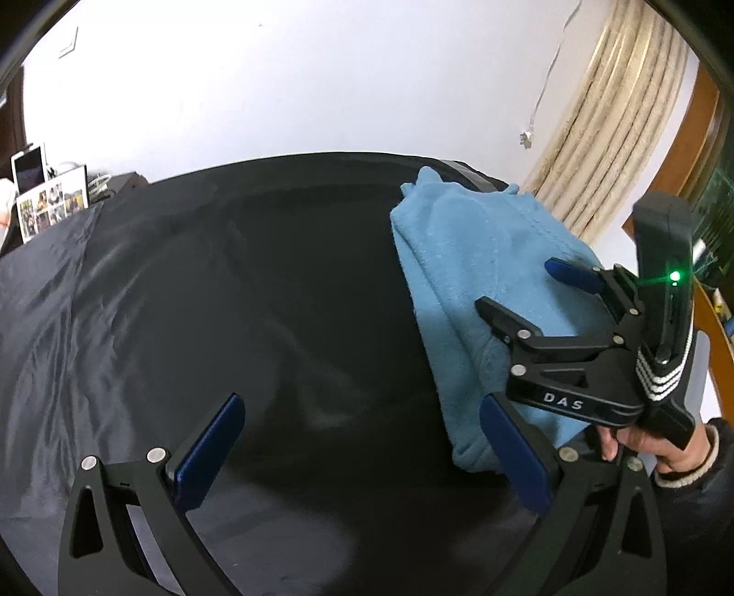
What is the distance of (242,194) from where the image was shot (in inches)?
9.35

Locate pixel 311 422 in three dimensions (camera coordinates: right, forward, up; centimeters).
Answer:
(-2.7, 13.9, -5.9)

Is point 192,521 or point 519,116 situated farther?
point 519,116

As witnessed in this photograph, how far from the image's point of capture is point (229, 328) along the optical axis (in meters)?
0.159

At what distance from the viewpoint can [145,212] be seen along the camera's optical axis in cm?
19.8

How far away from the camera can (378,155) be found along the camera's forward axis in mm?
349

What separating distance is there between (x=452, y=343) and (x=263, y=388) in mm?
116

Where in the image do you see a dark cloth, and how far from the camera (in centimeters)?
(206,298), 16.6 centimeters

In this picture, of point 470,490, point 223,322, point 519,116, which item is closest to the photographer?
point 470,490

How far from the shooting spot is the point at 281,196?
0.246 meters

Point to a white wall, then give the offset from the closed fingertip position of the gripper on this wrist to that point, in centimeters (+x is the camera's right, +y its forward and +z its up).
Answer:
[275, 83], offset (-22.1, 38.6, 61.8)

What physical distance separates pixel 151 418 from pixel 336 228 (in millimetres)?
202

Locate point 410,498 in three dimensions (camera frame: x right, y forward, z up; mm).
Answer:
(26, 124, -100)

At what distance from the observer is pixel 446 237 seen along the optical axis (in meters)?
0.204

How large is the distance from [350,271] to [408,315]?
55mm

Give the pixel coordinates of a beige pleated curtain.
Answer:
[609,119]

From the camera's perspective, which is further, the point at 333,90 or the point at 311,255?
the point at 333,90

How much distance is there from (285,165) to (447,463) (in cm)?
32.4

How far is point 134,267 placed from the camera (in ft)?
0.535

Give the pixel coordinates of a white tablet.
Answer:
(29,167)

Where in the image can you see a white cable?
(545,83)

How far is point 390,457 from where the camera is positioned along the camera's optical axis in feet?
0.448
